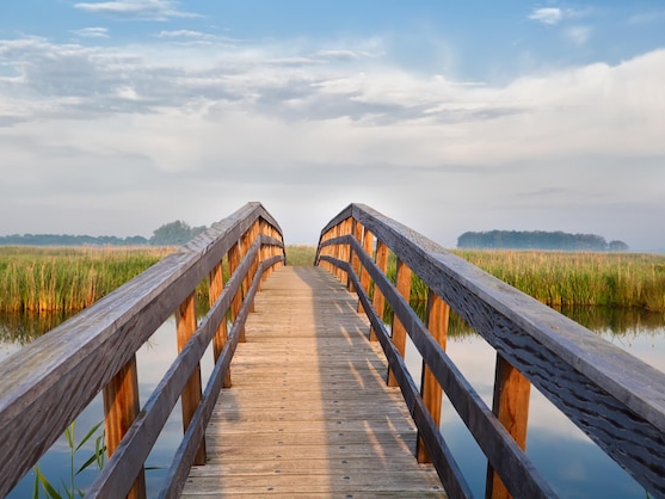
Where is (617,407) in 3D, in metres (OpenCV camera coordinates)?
(0.59, 0.33, 1.25)

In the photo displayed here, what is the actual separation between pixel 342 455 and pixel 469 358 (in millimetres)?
7584

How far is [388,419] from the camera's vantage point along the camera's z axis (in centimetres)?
357

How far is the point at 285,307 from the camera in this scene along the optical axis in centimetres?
715

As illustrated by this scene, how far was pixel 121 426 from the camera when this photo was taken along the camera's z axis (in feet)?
6.03

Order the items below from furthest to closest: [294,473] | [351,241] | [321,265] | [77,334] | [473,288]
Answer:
[321,265]
[351,241]
[294,473]
[473,288]
[77,334]

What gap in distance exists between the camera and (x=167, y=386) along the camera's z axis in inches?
87.1

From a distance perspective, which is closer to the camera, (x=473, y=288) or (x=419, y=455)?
(x=473, y=288)

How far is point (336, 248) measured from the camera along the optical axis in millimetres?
10902

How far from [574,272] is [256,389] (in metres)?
12.6

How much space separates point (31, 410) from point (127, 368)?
28.1 inches

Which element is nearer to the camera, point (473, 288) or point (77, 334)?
point (77, 334)

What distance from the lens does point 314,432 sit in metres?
3.35

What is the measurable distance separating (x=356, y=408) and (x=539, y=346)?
227 cm

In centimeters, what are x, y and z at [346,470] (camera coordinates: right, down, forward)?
(7, 106, 289)

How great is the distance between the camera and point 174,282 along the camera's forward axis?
2391 millimetres

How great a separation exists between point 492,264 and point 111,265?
33.9 ft

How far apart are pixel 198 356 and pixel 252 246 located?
3.27 metres

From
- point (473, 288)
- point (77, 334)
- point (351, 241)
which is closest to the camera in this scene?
point (77, 334)

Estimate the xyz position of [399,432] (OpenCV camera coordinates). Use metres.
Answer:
(0.37, 1.02, 3.37)

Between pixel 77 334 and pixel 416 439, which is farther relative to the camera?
pixel 416 439

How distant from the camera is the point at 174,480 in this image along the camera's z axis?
7.73 feet

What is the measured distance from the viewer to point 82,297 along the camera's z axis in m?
12.2
